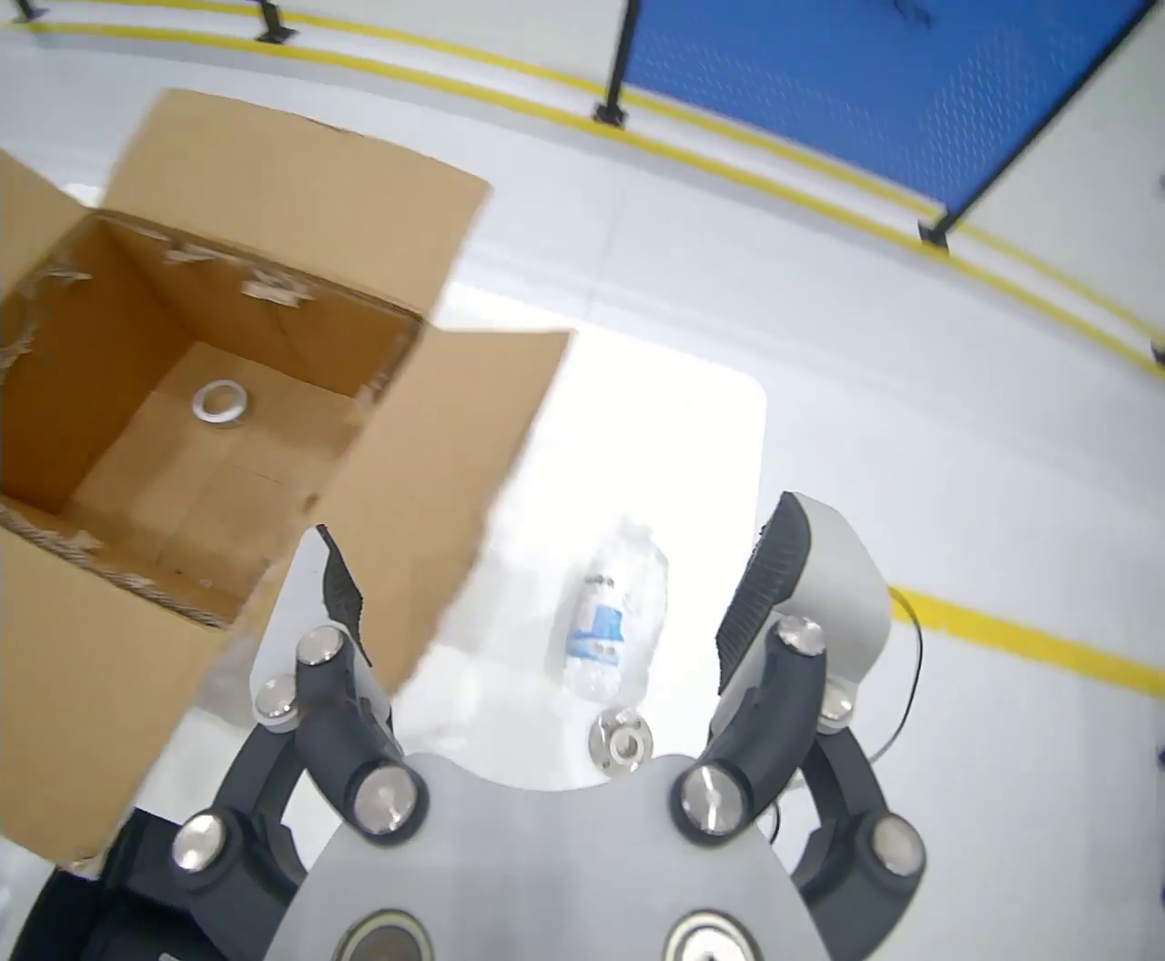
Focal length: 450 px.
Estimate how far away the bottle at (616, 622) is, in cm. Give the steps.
True size ≈ 15.1 cm
Edges: (597, 700), (642, 525)
Size in the image = √((642 - 597)² + (700 - 525)²) = 181 px
Distance = focal length · true size / size in the image = 450 · 15.1 / 181 = 37.5 cm
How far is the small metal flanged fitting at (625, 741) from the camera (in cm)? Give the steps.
True size ≈ 5.4 cm
Edges: (588, 741), (653, 741)
Size in the image = 653 - 588 = 65 px
Distance = focal length · true size / size in the image = 450 · 5.4 / 65 = 37.4 cm
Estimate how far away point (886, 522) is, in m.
1.18
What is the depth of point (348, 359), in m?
0.41
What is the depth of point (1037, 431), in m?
1.45
